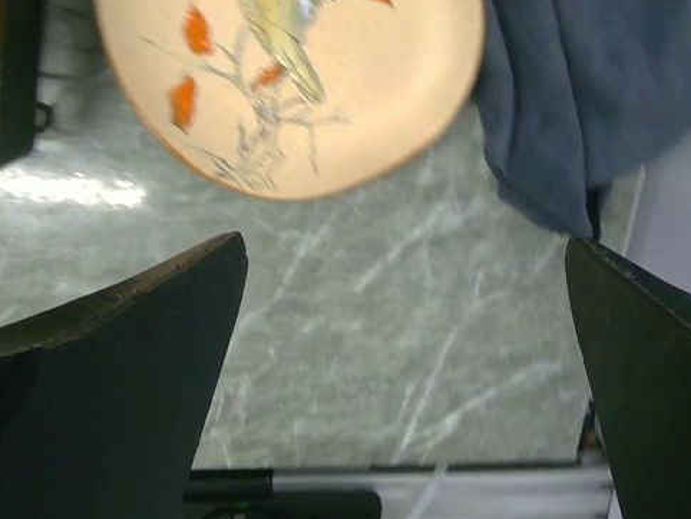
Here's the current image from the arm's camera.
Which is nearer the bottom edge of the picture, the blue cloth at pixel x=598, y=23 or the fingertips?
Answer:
The fingertips.
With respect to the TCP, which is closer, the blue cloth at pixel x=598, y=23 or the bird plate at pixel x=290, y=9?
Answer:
The bird plate.
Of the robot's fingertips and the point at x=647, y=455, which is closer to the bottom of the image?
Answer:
The point at x=647, y=455.
